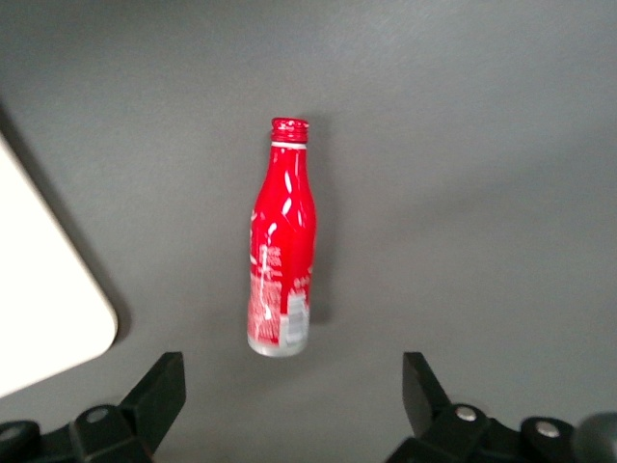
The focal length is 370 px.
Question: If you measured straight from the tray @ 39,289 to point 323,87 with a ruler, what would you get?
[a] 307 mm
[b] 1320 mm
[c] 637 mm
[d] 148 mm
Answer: [a] 307 mm

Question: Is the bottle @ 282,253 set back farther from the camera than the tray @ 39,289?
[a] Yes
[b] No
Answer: [b] No

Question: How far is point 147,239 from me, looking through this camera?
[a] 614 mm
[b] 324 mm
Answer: [b] 324 mm

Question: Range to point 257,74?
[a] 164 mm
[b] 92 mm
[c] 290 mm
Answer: [c] 290 mm

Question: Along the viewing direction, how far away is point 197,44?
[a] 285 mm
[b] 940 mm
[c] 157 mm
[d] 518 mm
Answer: [a] 285 mm

